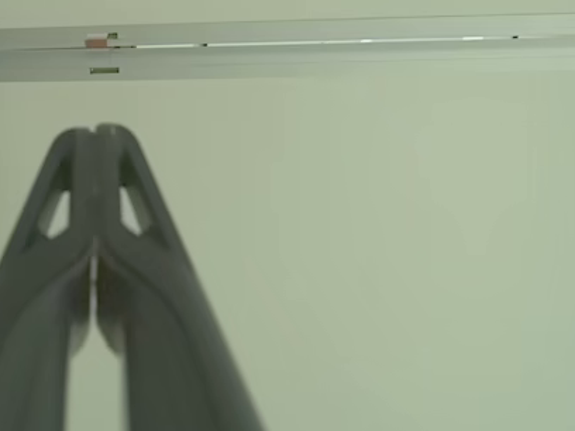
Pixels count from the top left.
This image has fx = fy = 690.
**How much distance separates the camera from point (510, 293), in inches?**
42.5 inches.

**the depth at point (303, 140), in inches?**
34.3 inches.

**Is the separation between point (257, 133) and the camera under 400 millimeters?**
Nope.

